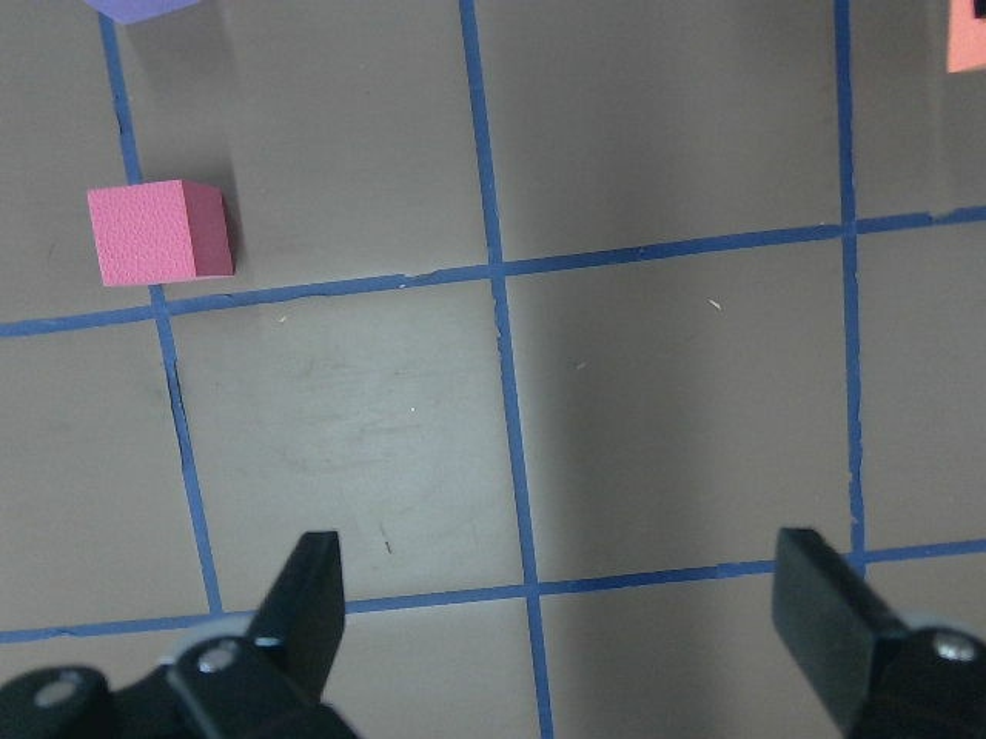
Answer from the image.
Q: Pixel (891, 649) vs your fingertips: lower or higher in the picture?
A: lower
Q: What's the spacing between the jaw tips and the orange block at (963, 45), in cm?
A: roughly 40.3 centimetres
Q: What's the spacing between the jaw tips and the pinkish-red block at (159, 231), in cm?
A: roughly 38.4 centimetres
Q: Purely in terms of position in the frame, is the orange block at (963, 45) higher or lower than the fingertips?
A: higher
